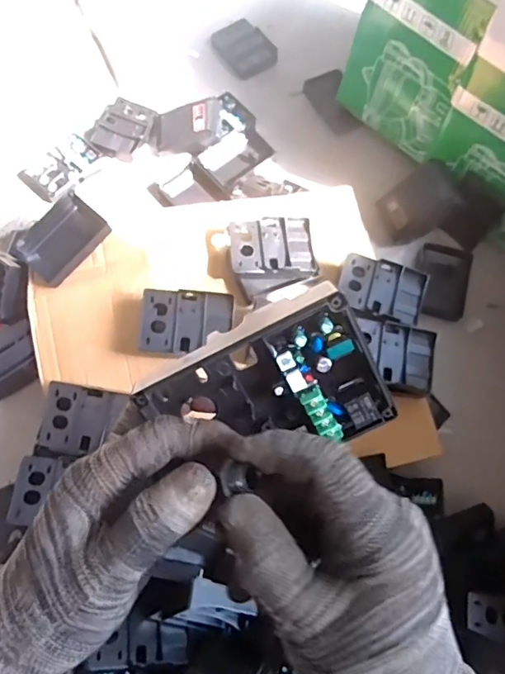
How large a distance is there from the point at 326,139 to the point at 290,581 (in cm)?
93.4

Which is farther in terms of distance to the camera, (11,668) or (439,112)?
(439,112)

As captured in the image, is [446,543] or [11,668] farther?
[446,543]

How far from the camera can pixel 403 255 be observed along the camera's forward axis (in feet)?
2.91

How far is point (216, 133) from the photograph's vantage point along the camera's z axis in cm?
91.9

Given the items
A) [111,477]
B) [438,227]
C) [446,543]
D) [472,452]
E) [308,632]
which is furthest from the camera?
[438,227]

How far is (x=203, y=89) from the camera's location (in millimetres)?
1009

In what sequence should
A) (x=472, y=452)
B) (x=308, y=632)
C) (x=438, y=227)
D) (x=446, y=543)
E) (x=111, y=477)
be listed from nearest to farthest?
(x=308, y=632) < (x=111, y=477) < (x=446, y=543) < (x=472, y=452) < (x=438, y=227)

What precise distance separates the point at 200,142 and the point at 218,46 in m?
0.23

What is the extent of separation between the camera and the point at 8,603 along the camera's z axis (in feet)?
0.75

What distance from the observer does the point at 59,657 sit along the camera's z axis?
0.23m

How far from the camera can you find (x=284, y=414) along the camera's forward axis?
0.978ft

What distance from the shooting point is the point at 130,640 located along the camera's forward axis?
603 mm

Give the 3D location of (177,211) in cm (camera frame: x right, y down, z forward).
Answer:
(-11.8, -19.7, 81.1)

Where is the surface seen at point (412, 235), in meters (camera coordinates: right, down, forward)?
(0.270, -0.171, 0.871)

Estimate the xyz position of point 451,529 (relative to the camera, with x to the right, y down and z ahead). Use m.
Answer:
(0.268, 0.258, 0.691)

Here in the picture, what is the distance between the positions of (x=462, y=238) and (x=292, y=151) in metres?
0.37

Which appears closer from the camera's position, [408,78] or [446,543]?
[446,543]

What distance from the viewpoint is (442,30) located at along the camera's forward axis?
72.6 centimetres

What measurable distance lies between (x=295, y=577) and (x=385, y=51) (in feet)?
2.72

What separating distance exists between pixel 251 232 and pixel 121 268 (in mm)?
195

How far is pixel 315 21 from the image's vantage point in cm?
105.8
